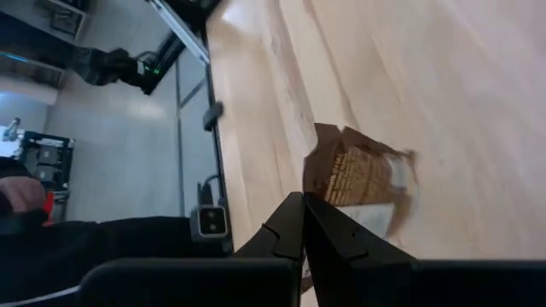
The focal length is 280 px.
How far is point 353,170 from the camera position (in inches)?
4.59

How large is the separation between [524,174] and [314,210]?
187 mm

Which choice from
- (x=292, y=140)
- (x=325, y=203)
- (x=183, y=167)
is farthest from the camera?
(x=183, y=167)

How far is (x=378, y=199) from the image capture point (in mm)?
132

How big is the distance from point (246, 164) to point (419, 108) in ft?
0.783

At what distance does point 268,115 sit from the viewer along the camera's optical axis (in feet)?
1.272

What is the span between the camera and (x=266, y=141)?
0.380 m

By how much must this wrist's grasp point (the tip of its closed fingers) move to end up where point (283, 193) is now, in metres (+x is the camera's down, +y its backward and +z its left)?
(0.028, -0.233, -0.001)

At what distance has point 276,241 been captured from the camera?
65 millimetres

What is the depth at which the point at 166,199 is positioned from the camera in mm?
2287

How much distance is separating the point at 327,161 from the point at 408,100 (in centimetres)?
18.3

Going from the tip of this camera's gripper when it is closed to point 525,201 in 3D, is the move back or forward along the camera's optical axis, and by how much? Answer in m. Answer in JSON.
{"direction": "forward", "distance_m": 0.074}

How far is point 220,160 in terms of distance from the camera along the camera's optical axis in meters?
0.454

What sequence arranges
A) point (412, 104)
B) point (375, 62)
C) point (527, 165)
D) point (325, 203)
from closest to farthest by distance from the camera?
point (325, 203) → point (527, 165) → point (412, 104) → point (375, 62)

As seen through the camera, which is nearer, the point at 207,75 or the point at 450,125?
the point at 450,125

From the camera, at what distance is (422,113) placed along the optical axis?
0.786ft

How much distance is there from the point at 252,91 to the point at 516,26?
0.304 m

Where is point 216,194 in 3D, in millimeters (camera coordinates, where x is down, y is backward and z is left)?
(63, -440, 92)

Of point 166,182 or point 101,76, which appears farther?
point 166,182

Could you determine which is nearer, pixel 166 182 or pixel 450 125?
pixel 450 125

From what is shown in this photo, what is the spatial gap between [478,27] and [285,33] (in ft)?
0.773

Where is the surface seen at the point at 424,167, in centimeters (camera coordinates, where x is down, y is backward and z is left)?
(1.0, -23.2, -12.7)

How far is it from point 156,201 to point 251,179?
2.292 m

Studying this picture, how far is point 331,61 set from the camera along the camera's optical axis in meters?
0.322

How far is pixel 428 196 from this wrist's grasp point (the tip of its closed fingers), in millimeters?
166

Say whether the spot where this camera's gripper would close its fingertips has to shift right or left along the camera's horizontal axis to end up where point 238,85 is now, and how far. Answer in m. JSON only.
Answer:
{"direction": "left", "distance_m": 0.069}

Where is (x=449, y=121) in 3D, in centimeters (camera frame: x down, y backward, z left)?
(-2.8, -22.4, -14.3)
